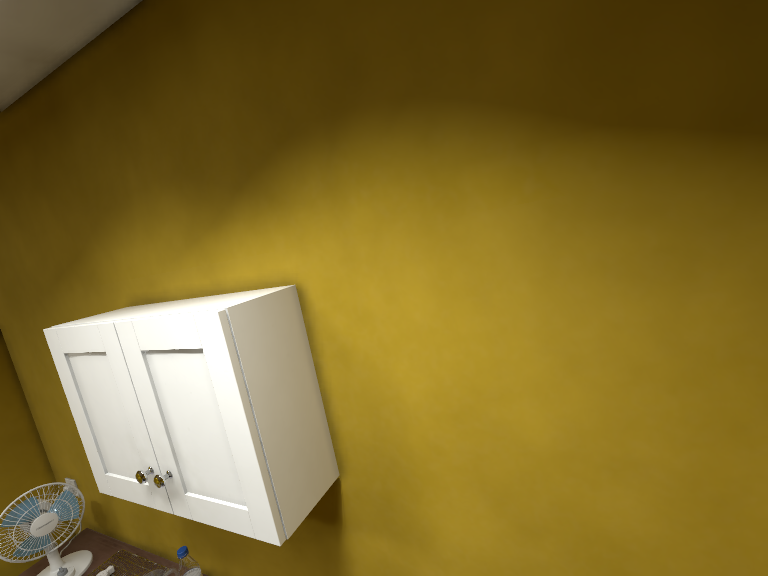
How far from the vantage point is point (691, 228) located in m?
0.522

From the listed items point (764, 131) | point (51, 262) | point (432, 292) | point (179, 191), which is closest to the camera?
point (764, 131)

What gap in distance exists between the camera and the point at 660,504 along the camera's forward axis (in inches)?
24.46

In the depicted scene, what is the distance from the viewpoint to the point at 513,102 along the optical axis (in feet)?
1.910

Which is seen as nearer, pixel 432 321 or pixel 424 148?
pixel 424 148

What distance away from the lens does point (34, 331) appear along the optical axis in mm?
1515

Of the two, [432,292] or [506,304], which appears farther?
[432,292]

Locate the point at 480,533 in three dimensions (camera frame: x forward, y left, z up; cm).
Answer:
(79.1, -20.8, -53.0)

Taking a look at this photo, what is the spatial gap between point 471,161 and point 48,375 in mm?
1916

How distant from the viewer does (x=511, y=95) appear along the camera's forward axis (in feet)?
1.907

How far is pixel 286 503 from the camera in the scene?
2.506 feet

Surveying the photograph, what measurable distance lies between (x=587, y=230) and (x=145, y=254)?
1140mm

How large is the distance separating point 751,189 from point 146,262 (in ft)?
4.381

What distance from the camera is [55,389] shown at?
155.3 centimetres

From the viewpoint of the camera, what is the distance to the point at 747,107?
470mm

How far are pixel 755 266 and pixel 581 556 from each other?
596 mm

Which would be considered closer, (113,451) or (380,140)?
(380,140)

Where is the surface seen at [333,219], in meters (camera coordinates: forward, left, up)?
(0.774, 0.107, 0.145)

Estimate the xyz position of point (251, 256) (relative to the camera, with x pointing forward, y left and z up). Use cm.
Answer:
(89.9, 32.5, 7.7)

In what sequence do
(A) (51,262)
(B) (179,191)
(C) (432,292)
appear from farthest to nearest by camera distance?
(A) (51,262) → (B) (179,191) → (C) (432,292)

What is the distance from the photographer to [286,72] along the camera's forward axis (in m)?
0.745

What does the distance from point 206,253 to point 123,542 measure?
4.931ft

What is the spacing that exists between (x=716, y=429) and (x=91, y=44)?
161.0 cm
